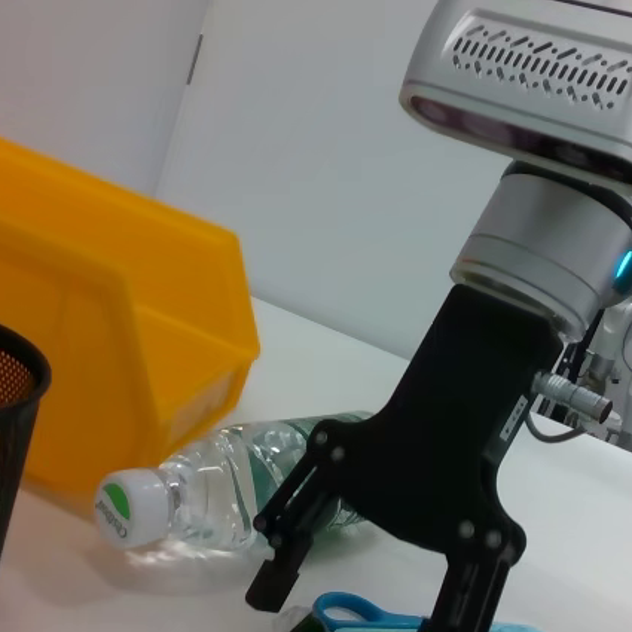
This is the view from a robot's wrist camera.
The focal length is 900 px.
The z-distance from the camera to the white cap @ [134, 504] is 371 mm.
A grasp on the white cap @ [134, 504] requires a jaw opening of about 32 mm.
